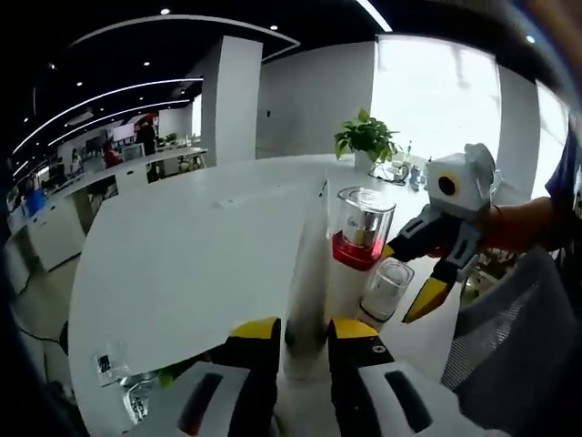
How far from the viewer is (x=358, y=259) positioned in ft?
0.421

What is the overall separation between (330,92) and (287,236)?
2712mm

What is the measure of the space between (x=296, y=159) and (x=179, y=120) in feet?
16.845

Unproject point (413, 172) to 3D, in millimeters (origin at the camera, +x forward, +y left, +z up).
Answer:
(962, -674, 339)

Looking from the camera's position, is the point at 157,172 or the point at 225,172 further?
the point at 157,172

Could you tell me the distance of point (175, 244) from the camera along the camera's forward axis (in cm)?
33.1

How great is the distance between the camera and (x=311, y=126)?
2.605 metres

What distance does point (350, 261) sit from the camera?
130 mm

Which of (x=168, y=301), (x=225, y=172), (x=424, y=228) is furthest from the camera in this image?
(x=225, y=172)

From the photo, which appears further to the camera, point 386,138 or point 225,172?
point 386,138

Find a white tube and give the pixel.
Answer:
(306, 274)

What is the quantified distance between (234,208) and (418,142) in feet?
7.314

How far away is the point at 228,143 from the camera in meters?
2.391

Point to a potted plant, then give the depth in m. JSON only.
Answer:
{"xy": [366, 137], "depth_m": 0.946}

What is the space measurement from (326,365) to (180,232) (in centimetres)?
38.3

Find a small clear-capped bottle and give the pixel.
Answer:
[386,286]

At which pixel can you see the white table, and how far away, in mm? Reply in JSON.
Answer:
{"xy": [182, 247], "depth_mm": 326}

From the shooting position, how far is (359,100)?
2004mm

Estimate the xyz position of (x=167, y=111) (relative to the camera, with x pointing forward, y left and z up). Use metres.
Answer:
(3.665, 3.711, 3.319)

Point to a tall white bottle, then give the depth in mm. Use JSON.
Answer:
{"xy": [359, 238], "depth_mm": 129}

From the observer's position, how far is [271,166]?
988 mm

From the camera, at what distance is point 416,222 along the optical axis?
20.2 centimetres
